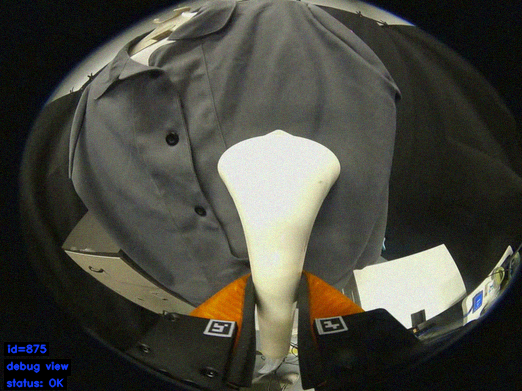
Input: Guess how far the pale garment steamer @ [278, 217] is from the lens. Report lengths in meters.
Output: 0.118 m
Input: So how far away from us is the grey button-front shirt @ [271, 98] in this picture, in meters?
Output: 0.138 m
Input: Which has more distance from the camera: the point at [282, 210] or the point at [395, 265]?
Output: the point at [395, 265]
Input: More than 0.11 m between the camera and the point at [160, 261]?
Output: yes
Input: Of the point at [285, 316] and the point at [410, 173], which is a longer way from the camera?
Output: the point at [410, 173]
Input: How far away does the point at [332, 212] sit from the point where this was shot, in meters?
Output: 0.184 m
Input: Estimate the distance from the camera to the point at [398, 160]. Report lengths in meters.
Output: 0.726 m
